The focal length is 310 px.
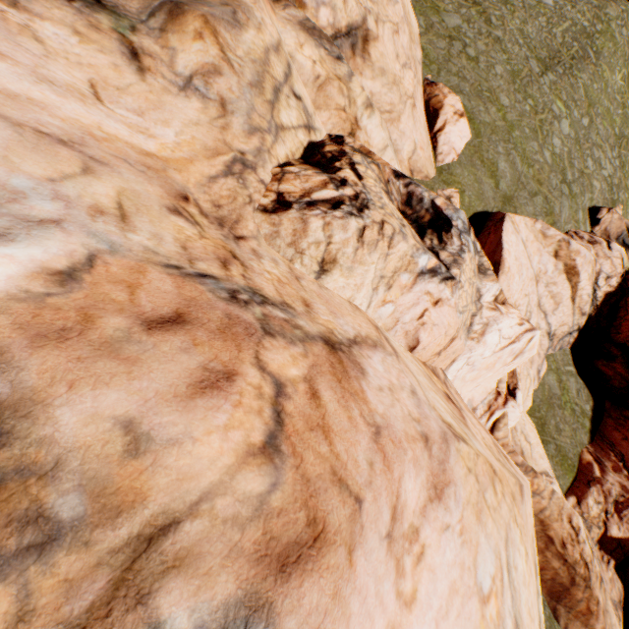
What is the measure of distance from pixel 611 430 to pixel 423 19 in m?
21.9

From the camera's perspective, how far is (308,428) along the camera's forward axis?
2.27m

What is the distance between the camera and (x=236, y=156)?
536 centimetres

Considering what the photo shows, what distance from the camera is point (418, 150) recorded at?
11766 mm

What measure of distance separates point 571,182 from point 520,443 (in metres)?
15.0

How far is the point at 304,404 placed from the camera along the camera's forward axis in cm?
245

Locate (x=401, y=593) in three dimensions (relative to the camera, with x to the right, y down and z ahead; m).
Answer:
(0.62, 2.00, 2.26)

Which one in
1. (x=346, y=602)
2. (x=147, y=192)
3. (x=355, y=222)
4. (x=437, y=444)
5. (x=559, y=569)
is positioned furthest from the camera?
(x=559, y=569)

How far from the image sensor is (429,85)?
14062 mm

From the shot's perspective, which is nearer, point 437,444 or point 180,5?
point 437,444

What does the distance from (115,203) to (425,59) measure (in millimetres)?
17469

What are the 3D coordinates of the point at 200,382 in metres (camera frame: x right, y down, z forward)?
(-0.77, 0.46, 2.11)

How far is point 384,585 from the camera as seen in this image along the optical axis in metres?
2.12

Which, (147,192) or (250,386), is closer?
(250,386)

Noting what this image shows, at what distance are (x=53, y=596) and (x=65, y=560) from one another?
5.0 inches

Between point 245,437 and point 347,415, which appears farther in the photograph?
point 347,415

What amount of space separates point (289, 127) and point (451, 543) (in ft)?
24.6

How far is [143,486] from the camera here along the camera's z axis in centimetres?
164

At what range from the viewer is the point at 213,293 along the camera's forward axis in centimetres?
298

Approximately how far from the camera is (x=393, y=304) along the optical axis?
5.59m

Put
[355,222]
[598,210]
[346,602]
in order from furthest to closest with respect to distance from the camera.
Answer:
[598,210], [355,222], [346,602]

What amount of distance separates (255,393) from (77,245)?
1912 millimetres

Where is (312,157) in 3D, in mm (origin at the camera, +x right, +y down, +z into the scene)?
(-54, -3421, 6863)
